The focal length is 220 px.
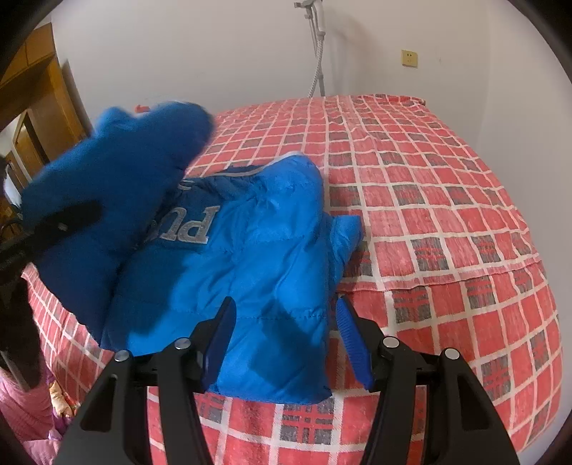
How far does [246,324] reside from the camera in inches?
5.70

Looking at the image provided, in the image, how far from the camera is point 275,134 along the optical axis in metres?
0.460

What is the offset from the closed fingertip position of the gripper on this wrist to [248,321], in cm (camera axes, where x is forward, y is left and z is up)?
(1.7, 2.7, -1.8)

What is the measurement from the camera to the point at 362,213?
0.258 metres

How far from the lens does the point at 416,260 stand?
20.2cm

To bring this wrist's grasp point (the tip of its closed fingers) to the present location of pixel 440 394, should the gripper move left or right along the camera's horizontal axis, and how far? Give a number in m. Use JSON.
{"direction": "right", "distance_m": 0.050}

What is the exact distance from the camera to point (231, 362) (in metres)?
0.127

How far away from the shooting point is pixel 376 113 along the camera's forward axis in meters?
0.491

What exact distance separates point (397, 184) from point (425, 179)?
57 mm

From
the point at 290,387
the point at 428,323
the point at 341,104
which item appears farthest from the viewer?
the point at 341,104

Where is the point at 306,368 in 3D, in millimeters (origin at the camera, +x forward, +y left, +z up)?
(122, -13, -78)

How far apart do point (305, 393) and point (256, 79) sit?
1.264m

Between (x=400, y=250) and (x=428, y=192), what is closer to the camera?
(x=400, y=250)

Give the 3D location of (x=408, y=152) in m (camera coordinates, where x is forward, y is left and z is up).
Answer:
(0.338, -0.229, 0.169)

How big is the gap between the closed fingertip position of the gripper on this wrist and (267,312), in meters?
0.027

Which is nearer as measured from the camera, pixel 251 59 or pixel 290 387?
pixel 290 387

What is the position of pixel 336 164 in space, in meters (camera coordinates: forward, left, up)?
(0.339, -0.084, 0.131)

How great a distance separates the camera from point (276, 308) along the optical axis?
0.495 ft

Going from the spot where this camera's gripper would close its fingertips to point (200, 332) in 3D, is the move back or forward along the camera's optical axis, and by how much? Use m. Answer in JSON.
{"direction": "back", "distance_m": 0.048}

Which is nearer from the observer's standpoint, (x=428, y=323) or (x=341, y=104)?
(x=428, y=323)

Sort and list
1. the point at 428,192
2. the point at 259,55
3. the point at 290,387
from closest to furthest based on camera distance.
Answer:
the point at 290,387 < the point at 428,192 < the point at 259,55

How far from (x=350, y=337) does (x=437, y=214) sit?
9.32 inches

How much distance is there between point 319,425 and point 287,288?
116 millimetres

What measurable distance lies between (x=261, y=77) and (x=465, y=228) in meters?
1.152

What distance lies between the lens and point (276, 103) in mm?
677

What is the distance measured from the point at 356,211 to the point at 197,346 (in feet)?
0.783

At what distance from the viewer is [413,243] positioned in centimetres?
21.6
